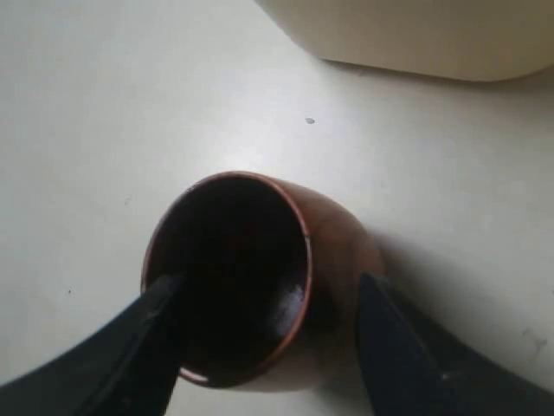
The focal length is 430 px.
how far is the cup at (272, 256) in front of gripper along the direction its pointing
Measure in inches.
about 2.7 in
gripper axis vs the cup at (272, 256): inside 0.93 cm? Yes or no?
no
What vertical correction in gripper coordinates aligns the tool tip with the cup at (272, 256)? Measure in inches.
0.9 in down
